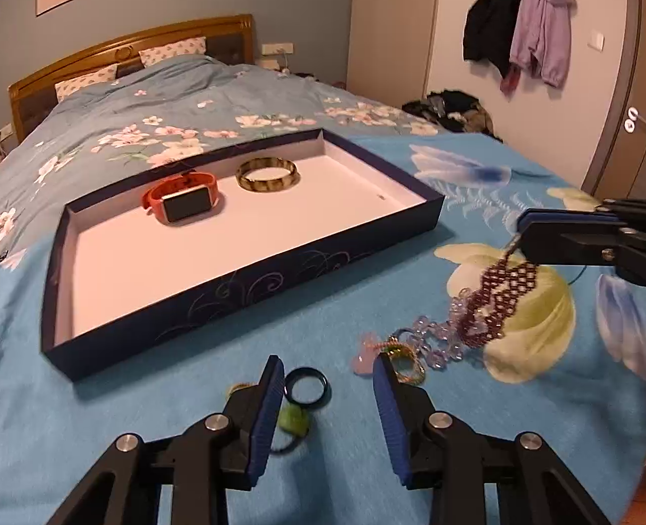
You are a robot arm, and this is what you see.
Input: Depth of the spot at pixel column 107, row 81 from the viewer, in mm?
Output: Approximately 1310 millimetres.
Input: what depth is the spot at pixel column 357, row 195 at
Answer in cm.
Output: Roughly 28.5 centimetres.
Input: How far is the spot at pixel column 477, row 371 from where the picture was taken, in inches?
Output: Close to 6.0 inches.
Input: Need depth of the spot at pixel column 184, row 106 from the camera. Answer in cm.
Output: The depth is 92.9 centimetres.
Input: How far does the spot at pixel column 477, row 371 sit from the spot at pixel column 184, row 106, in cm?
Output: It comes to 115.6 centimetres.
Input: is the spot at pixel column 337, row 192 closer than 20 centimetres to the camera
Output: No
